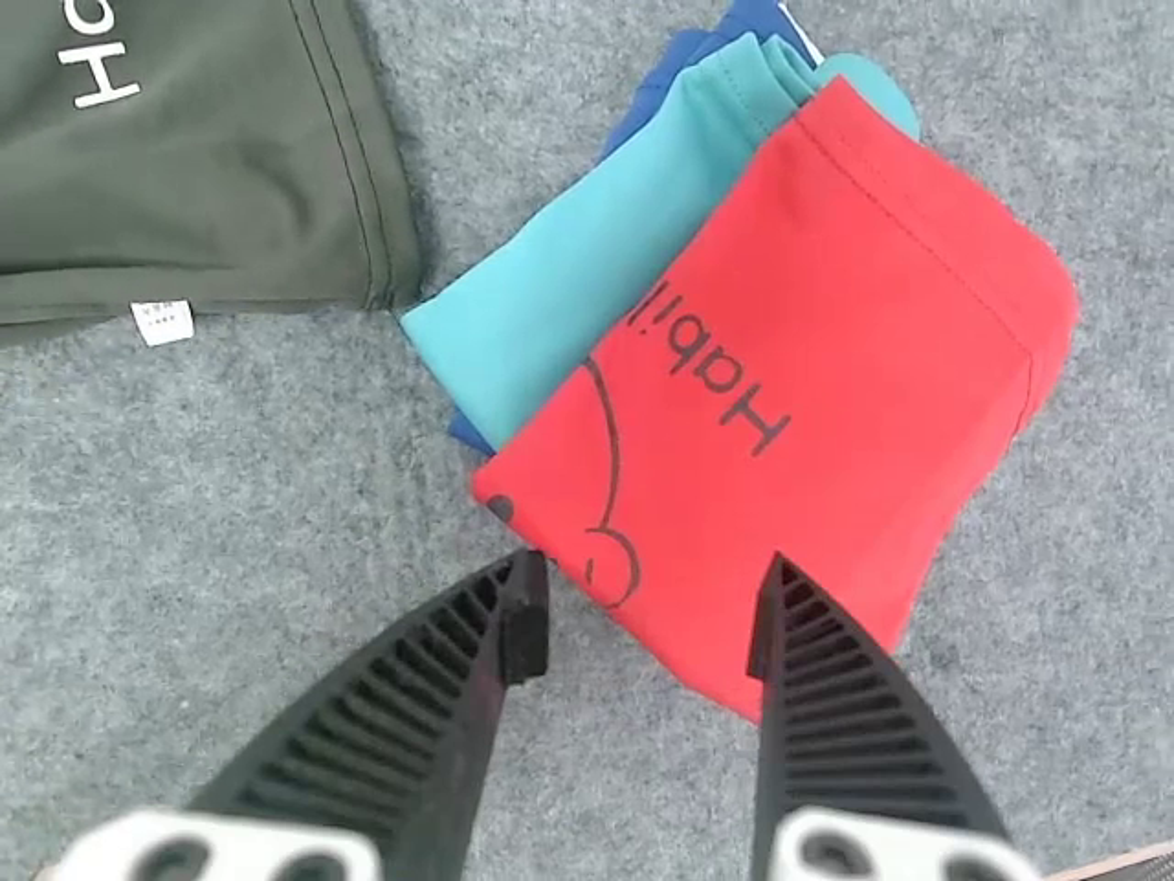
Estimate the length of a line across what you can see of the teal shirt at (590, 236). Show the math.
Physical span ≈ 14.5 cm
Edge pixels: (446, 388), (779, 39)
Span in pixels = √((779 - 446)² + (388 - 39)²) = 482 px
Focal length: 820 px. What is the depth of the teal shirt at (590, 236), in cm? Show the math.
Depth = focal length × physical span / span in pixels = 820 × 14.5 / 482 = 24.7 cm
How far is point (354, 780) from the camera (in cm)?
8.4
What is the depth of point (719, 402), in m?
0.254
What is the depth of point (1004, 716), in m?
0.343
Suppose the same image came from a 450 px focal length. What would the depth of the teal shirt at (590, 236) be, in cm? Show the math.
Depth = focal length × physical span / span in pixels = 450 × 14.5 / 482 = 13.5 cm
